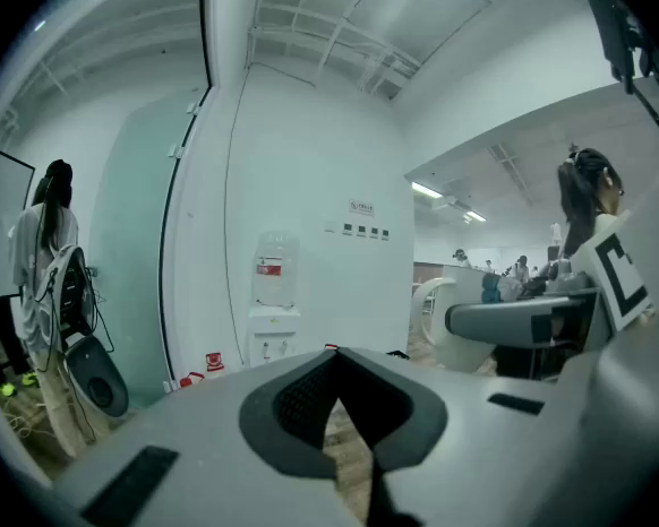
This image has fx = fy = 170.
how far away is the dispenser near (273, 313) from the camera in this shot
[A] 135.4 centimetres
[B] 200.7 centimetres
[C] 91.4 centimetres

C

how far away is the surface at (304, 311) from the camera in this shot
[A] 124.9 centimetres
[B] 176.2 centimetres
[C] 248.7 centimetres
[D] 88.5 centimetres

A

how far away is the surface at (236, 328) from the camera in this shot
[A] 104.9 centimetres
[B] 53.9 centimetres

A

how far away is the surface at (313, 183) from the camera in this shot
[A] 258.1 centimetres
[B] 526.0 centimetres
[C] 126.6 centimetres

C

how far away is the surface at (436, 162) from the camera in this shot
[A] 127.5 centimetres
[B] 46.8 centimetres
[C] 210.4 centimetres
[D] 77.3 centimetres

A

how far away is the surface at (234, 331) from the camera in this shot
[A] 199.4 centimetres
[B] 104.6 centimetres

B

